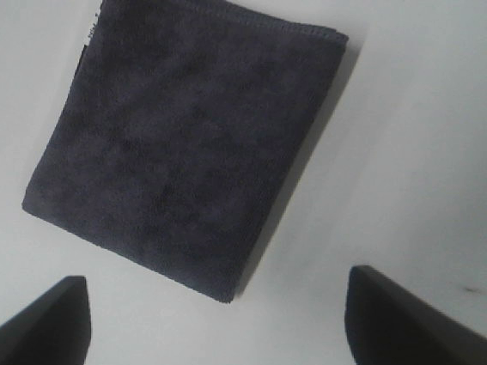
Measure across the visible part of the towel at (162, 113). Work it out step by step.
Actual span ≈ 13.6 cm
Edges: (75, 73), (287, 170)
Span in pixels = sqrt((287 - 75)^2 + (170 - 73)^2) = 233 px
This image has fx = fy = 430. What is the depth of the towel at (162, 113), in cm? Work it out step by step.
Distance = focal length * actual span / span in pixels = 430 * 13.6 / 233 = 25.1 cm
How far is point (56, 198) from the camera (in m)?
0.257
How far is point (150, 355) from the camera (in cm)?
25.3
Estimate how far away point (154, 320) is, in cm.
25.4
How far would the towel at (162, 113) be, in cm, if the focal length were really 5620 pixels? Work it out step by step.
Distance = focal length * actual span / span in pixels = 5620 * 13.6 / 233 = 328.0 cm
